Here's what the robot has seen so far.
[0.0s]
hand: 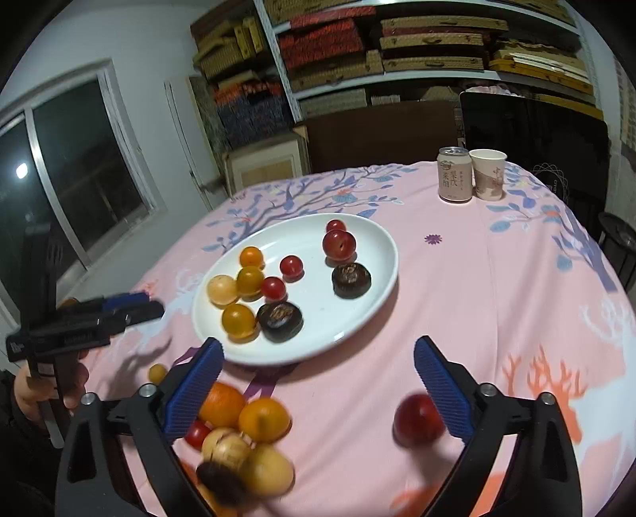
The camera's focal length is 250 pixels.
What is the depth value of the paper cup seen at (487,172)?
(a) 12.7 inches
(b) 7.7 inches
a
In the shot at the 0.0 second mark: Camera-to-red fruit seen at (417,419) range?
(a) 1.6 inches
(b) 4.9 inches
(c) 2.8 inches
b
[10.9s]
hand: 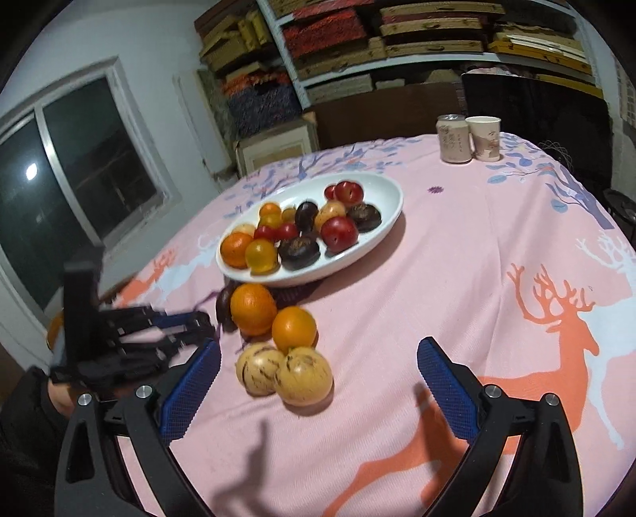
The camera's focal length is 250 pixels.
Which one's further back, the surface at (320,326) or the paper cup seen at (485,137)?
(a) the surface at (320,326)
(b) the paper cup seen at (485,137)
b
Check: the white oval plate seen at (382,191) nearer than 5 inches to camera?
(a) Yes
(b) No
b
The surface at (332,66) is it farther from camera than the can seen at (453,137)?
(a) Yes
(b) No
a
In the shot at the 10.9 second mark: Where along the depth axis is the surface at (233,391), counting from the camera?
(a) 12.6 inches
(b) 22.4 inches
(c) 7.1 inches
c
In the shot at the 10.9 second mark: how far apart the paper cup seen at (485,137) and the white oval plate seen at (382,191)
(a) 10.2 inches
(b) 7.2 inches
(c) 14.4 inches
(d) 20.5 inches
a
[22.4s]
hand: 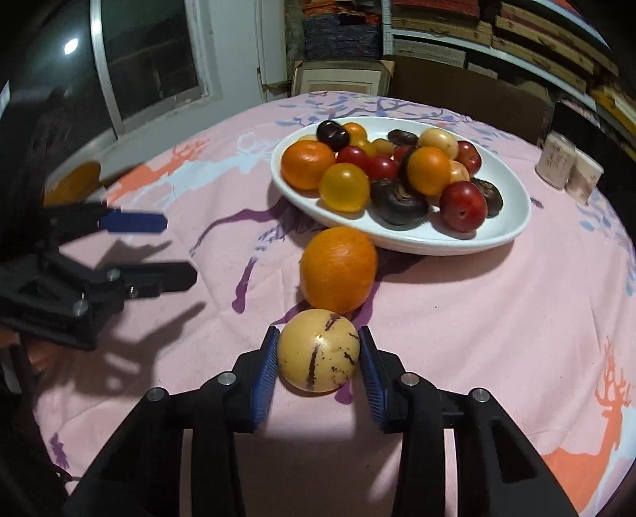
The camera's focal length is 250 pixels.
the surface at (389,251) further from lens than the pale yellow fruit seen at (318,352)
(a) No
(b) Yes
b
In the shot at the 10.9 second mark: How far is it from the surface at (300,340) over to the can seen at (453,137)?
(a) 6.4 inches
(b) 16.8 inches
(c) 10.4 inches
b
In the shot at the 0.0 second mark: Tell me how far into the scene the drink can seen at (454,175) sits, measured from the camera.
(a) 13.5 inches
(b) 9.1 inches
a
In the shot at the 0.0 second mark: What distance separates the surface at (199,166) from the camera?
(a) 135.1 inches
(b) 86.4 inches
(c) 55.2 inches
c
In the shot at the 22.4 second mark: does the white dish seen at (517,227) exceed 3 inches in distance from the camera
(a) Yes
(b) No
a
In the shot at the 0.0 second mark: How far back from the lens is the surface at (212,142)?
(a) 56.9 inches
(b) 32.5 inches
a
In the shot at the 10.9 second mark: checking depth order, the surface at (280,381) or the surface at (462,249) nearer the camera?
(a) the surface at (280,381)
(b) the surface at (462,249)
a
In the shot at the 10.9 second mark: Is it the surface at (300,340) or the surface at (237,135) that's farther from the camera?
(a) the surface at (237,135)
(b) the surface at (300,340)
a
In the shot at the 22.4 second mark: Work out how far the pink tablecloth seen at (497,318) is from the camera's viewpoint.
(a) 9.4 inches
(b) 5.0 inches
b
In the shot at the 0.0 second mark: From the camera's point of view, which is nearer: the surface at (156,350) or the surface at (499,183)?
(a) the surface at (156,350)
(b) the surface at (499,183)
a
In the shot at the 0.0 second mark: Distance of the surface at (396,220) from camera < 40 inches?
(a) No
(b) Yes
b
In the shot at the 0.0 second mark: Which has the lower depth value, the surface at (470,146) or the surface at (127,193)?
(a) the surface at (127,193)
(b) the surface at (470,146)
b
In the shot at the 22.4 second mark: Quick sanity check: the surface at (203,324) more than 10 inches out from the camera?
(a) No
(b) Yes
a
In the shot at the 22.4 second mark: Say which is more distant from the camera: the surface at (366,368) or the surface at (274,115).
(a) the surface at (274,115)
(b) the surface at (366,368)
a
